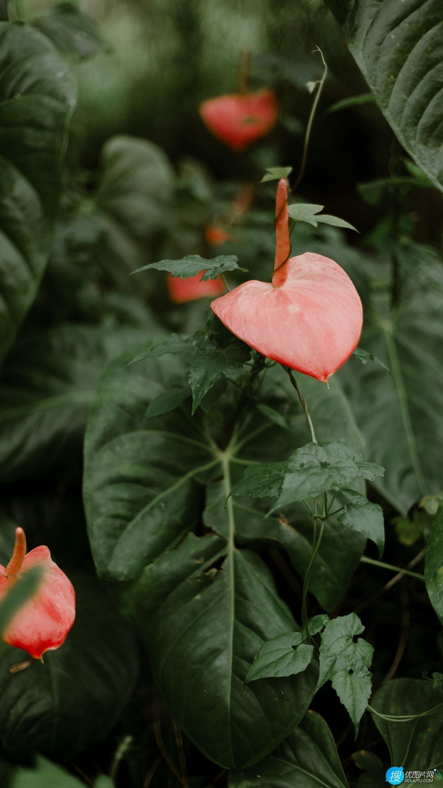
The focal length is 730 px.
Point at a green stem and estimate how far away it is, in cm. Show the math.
Location: (311, 122)
Edge pixels: (294, 190), (321, 49)
Size in the image = sqrt((321 - 294)^2 + (190 - 49)^2) = 144 px
Actual size: about 9.0 cm
Distance from the camera = focal length * actual size / size in the image = 730 * 9.0 / 144 = 45.6 cm
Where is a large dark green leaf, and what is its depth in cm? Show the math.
Location: (191, 573)
Edge pixels: (141, 346), (242, 762)
Size in the image = sqrt((242 - 141)^2 + (762 - 346)^2) = 428 px
Actual size: about 26.7 cm
Distance from the camera = focal length * actual size / size in the image = 730 * 26.7 / 428 = 45.5 cm
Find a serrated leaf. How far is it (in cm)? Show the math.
Location: (347, 663)
Edge pixels: (339, 616), (356, 734)
Size in the image = sqrt((356 - 339)^2 + (734 - 616)^2) = 119 px
Actual size: about 6.4 cm
Distance from the camera = focal length * actual size / size in the image = 730 * 6.4 / 119 = 39.3 cm
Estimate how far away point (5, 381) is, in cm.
63.1
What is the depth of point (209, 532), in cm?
48.0
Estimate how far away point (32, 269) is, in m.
0.553
